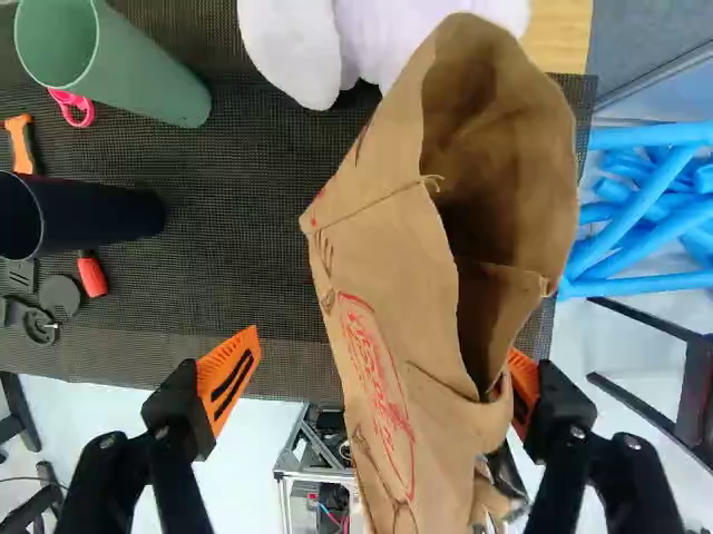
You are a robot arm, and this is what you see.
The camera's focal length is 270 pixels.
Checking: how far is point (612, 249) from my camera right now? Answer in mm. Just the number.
890
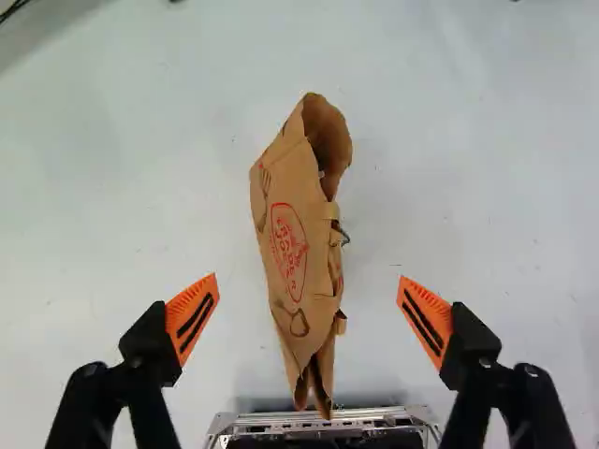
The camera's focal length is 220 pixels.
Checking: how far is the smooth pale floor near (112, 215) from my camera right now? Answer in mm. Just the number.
577
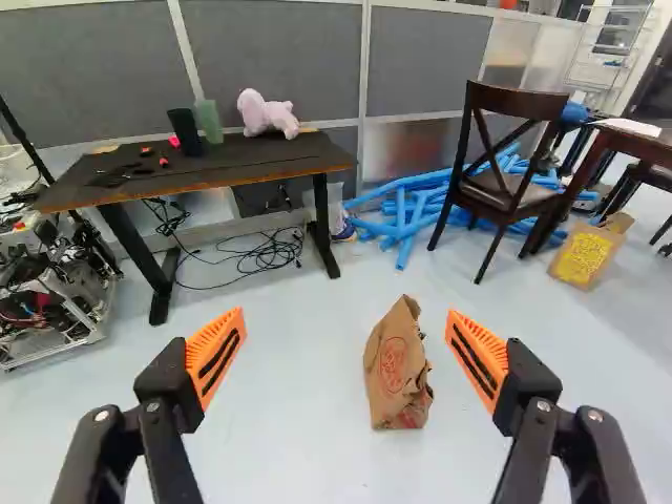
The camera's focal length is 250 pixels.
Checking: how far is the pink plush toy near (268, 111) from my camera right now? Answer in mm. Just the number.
1241
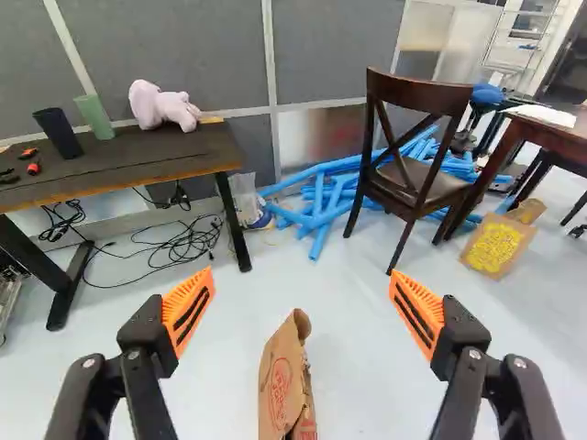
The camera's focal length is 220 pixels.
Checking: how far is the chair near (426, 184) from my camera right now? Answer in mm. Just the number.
861
